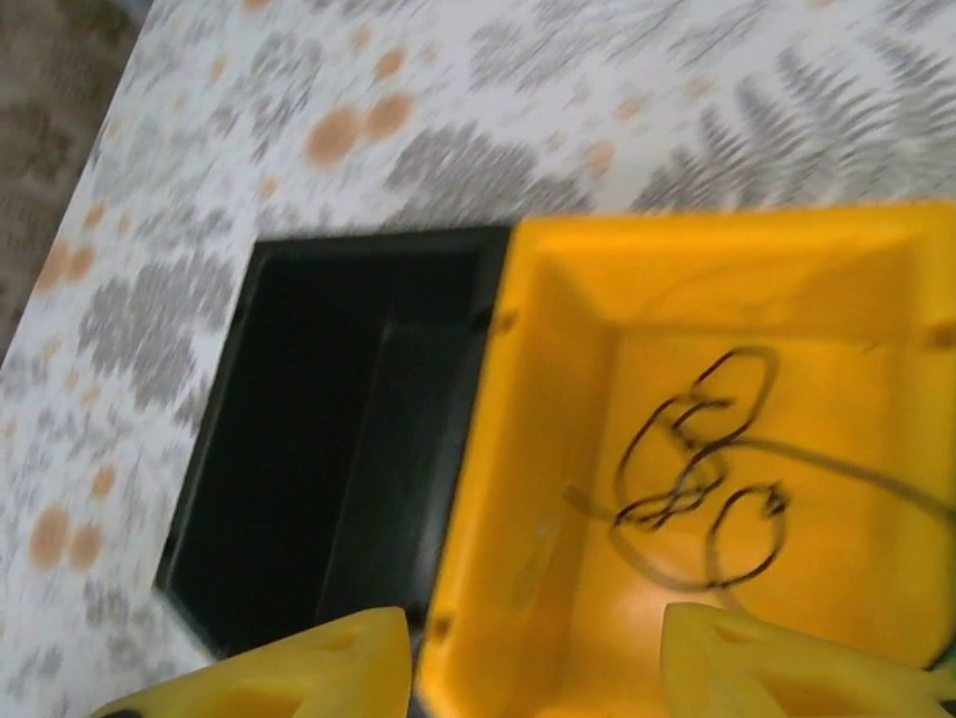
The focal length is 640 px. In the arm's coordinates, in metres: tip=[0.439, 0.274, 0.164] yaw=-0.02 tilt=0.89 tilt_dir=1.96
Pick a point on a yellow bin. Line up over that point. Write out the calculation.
Yellow bin: at (540, 247)
Spot straight below the gripper: (720, 627)
Error right in the picture: about -0.026 m
Error up in the picture: about 0.110 m
Picture right, in the arm's axes = (cos(yaw), sin(yaw)) = (cos(-0.02), sin(-0.02)) = (1.000, -0.020)
Picture up, in the arm's axes = (-sin(yaw), cos(yaw)) = (0.020, 1.000)
Move = error right * picture right + error up * picture up = -0.026 * (1.000, -0.020) + 0.110 * (0.020, 1.000) = (-0.024, 0.111) m
Target = tip + move = (0.439, 0.274) + (-0.024, 0.111) = (0.415, 0.385) m
Length of the move = sqrt((-0.024)^2 + 0.111^2) = 0.114 m
Lined up already (within 0.02 m)? 0.114 >= 0.02, so no
